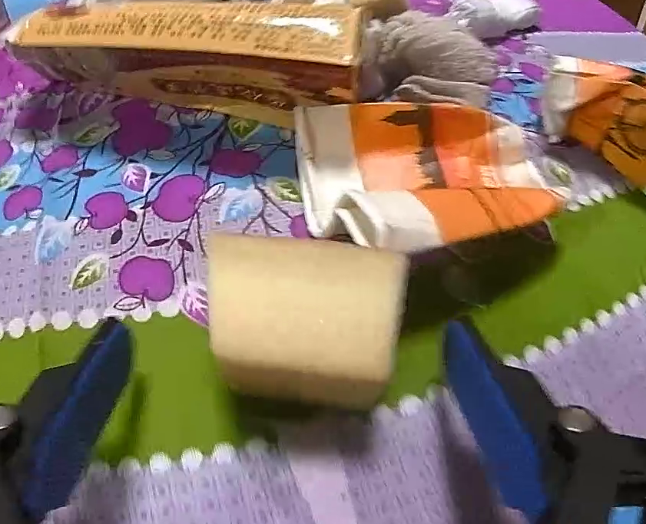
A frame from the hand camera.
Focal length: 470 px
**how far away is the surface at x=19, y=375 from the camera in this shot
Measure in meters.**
About 0.126 m.

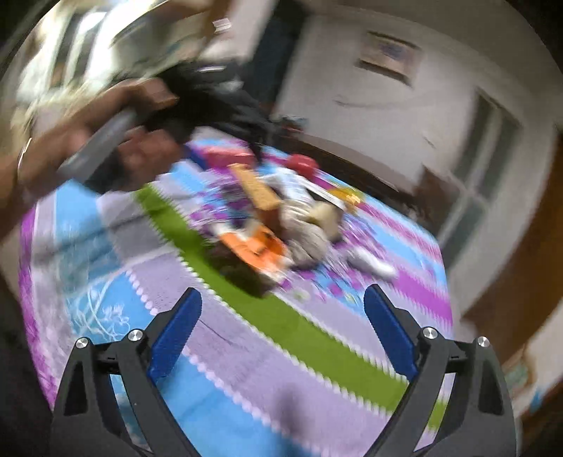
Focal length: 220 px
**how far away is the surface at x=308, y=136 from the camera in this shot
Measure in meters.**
About 1.575 m.

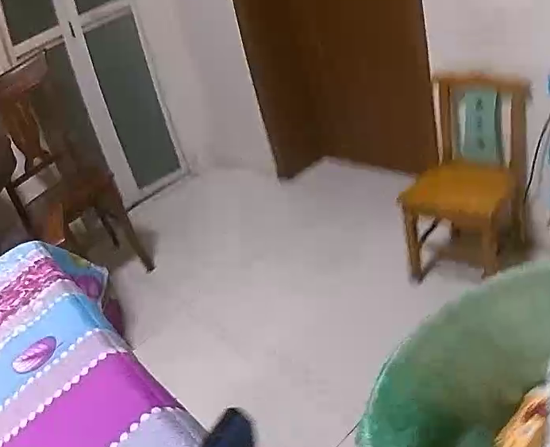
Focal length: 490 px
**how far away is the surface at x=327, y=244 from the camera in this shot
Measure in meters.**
About 1.625 m.

